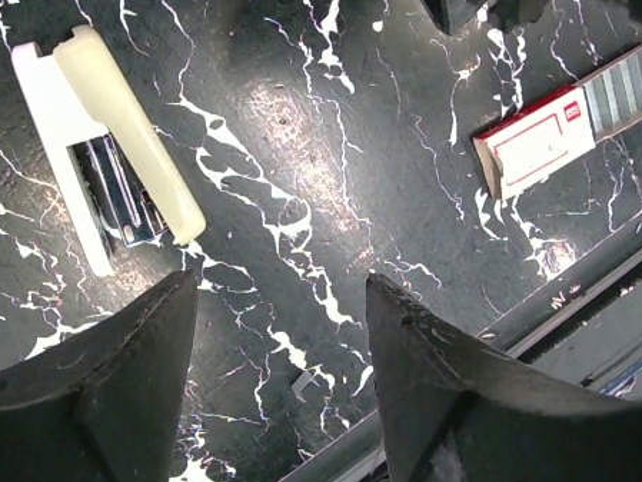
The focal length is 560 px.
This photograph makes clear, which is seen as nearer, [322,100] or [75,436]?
[75,436]

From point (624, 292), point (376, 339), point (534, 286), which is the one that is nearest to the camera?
point (376, 339)

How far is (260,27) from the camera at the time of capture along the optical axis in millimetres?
264

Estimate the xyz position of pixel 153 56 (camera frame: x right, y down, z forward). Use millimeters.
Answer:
(-78, -86, 252)

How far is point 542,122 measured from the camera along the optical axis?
319 millimetres

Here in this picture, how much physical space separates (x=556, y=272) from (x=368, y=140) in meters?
0.161

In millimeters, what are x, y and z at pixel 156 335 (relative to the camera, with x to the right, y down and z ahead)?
(-32, 18, 106)

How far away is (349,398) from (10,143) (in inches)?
9.14

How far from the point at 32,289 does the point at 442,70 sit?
0.240 m

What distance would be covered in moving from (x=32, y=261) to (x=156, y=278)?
60 millimetres

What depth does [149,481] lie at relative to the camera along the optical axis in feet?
0.340

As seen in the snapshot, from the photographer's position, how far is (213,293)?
0.294 m

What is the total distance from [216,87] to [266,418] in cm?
18.8

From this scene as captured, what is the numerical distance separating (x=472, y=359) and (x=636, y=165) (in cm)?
33.4

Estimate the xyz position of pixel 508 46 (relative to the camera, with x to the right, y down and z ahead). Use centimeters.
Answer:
(10.4, -10.9, 31.1)

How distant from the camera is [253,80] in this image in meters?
0.270

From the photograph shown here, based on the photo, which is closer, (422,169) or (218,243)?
(218,243)

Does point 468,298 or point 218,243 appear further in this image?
point 468,298

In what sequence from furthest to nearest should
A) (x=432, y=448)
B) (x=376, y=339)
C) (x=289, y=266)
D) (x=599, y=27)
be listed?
(x=599, y=27), (x=289, y=266), (x=376, y=339), (x=432, y=448)

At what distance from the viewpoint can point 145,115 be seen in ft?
0.765

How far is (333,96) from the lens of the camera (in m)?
0.286

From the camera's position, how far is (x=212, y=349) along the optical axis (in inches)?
11.93

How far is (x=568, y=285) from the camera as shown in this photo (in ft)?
1.268
